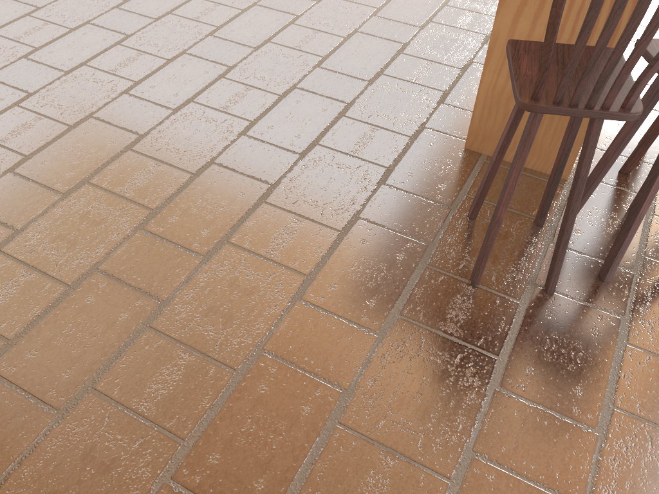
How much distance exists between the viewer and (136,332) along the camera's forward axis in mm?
2172

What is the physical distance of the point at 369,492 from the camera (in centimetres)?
178

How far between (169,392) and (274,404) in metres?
0.37

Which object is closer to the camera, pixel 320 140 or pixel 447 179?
pixel 447 179

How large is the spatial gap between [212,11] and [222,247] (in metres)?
2.32

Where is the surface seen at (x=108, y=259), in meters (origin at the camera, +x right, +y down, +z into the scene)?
(-0.94, 0.05, 2.42)

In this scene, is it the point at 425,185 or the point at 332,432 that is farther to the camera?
the point at 425,185

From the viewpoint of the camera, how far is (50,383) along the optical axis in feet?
6.62

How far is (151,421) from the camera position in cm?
193

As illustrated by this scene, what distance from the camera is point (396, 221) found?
261cm

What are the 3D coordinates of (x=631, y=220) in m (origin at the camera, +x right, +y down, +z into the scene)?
(1.17, -0.10, 2.21)

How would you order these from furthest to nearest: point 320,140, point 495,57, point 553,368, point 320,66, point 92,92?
point 320,66
point 92,92
point 320,140
point 495,57
point 553,368

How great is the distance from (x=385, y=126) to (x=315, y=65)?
745 mm

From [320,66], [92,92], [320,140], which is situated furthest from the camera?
[320,66]

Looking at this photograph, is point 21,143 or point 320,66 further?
point 320,66

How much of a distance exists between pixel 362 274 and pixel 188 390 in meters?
0.84

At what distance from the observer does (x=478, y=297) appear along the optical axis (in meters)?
2.32

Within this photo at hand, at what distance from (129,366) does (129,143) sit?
1369 millimetres

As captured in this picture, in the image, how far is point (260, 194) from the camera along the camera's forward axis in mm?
2725

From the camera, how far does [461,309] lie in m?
2.28

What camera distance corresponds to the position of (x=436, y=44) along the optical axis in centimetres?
378

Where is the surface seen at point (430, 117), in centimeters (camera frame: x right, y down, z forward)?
(57, -73, 319)

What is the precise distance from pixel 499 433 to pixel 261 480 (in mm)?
801
